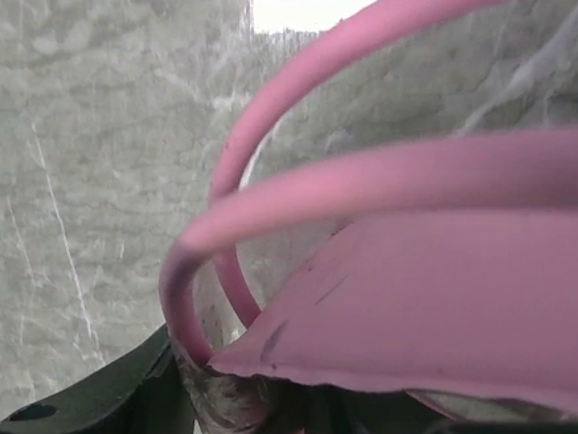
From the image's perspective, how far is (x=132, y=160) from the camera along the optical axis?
0.591 feet

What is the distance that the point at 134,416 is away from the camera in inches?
2.99

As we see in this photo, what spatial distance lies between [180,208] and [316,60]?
69 millimetres

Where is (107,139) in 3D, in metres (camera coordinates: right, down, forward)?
(-0.063, -0.027, 0.180)

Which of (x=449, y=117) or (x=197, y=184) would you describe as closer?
(x=449, y=117)

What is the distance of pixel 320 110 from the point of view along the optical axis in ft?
0.51

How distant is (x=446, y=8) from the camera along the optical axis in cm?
13.8

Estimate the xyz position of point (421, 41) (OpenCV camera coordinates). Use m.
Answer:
(0.035, -0.047, 0.143)

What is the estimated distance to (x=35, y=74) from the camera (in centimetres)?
18.0

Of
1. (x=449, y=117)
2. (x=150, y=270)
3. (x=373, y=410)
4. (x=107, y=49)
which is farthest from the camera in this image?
(x=150, y=270)

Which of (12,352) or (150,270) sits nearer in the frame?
(150,270)

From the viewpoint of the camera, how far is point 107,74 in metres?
0.17

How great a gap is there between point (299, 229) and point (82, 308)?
10.3cm

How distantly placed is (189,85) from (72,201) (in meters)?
0.07

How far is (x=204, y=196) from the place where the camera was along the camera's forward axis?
0.580 feet

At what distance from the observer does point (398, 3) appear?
140 mm

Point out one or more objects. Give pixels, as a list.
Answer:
- pink band (475, 308)

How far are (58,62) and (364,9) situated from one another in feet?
0.34
